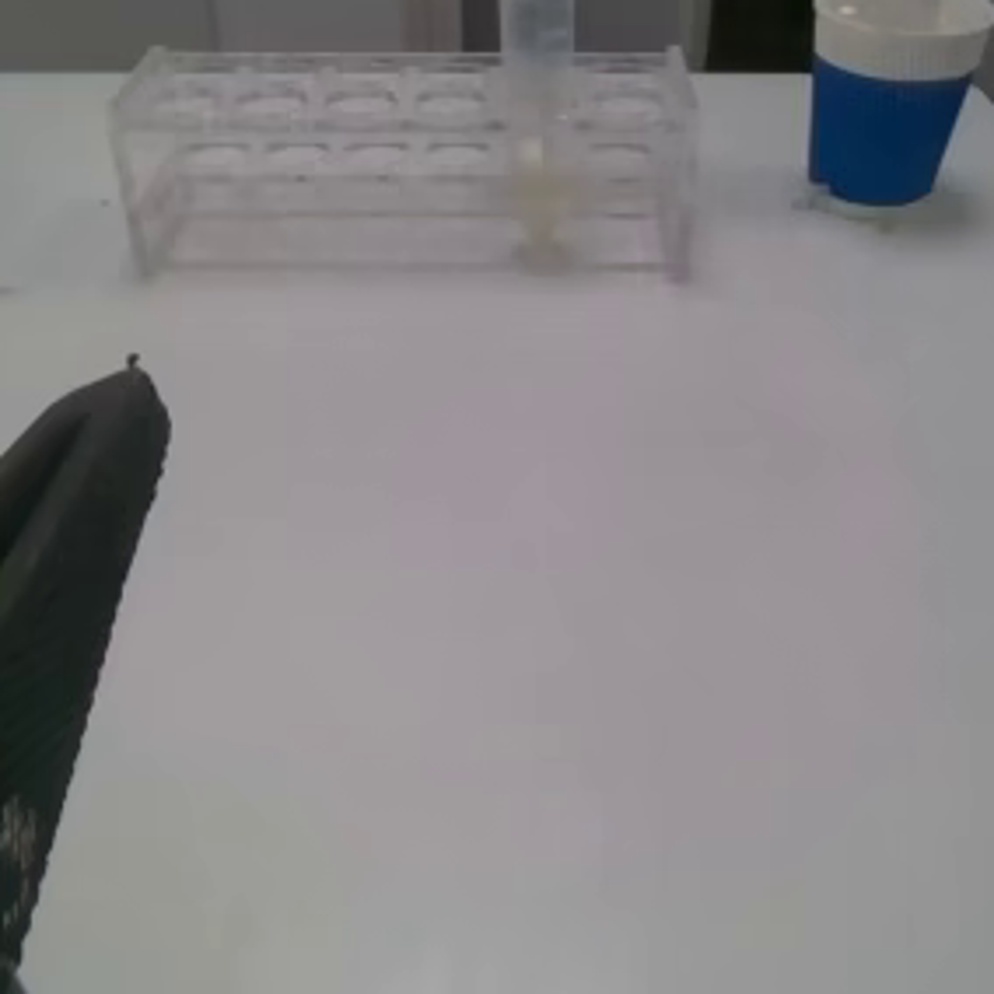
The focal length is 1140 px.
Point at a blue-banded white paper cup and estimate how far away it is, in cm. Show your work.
Pixel: (904, 26)
Endpoints: (812, 70), (970, 79)
Size in the image = √((970 − 812)² + (79 − 70)²) = 158 px
True size ≈ 6.7 cm
Distance from the camera = focal length × true size ÷ size in the image = 1140 × 6.7 ÷ 158 = 48.3 cm
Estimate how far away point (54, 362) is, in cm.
44.2
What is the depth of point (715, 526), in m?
0.37
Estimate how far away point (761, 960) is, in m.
0.26
